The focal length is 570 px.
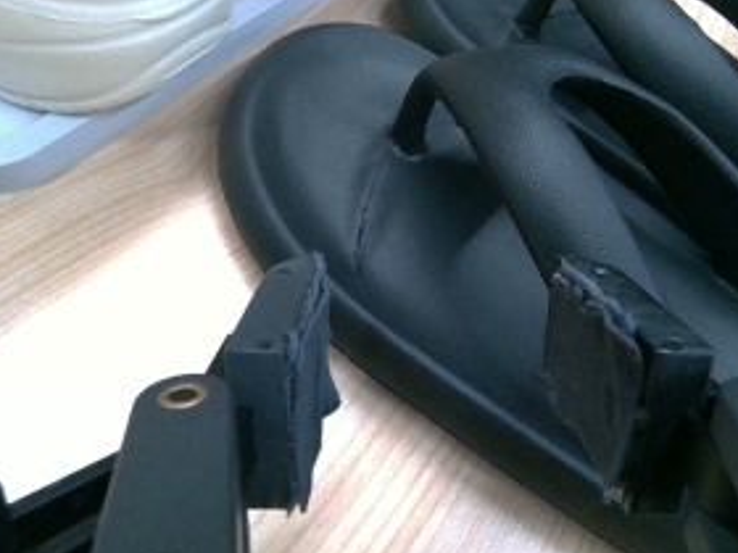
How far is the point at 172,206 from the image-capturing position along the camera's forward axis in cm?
18.0

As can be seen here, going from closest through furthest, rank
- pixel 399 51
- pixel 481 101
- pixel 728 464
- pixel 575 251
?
1. pixel 728 464
2. pixel 575 251
3. pixel 481 101
4. pixel 399 51

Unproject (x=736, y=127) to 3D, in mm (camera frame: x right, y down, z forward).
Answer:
(116, -47, 178)

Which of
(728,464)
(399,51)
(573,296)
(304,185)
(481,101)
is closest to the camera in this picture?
(728,464)

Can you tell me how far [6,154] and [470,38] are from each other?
0.162m

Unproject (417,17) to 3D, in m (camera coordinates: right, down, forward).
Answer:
(0.019, -0.101, 0.225)

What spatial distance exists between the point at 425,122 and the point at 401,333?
0.235 feet

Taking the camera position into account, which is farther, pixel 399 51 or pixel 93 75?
pixel 399 51

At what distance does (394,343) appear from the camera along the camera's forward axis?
15.5cm

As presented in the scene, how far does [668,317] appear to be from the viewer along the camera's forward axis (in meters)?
0.080

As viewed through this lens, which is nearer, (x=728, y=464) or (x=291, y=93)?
(x=728, y=464)

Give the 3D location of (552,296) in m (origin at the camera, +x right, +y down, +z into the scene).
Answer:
(0.034, 0.004, 0.104)

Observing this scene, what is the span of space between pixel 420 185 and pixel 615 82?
66mm

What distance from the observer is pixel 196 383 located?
0.074 metres

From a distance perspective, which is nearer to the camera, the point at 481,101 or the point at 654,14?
the point at 481,101

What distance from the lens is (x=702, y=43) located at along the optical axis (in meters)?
0.178

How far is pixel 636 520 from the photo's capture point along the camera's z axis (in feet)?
0.474

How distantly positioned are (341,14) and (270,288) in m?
0.182

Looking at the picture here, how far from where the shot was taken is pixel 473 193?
0.636ft

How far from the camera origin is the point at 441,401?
155 mm

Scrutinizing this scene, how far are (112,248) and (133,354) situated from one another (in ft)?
0.109

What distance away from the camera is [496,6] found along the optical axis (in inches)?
9.35

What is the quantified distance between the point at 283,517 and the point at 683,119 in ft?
0.541
